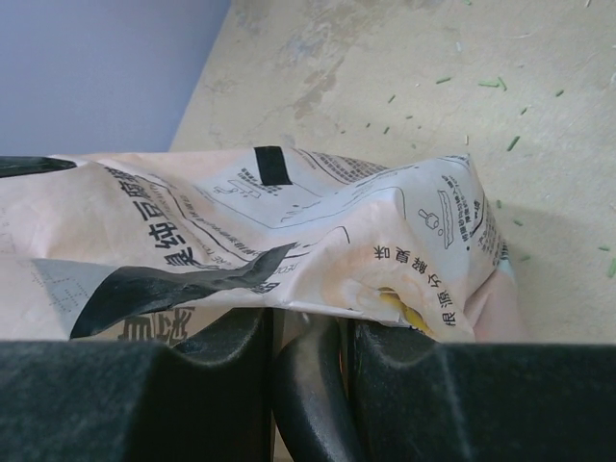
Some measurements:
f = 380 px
I'd like to know which is nearer the camera: pixel x=562, y=220 or pixel x=263, y=393.
=> Pixel x=263, y=393.
Based on this photo, what's the distance between pixel x=124, y=314 and pixel x=352, y=262 (m)?
=> 0.062 m.
What is the true 3D distance from pixel x=594, y=175 to pixel x=562, y=220 (m)?
=> 0.028 m.
Depth estimate for pixel x=352, y=262, please. Answer in m.
=> 0.108 m.
Determine the distance from pixel x=243, y=15 to pixel x=263, y=393. Answer in m.
=> 0.567 m.
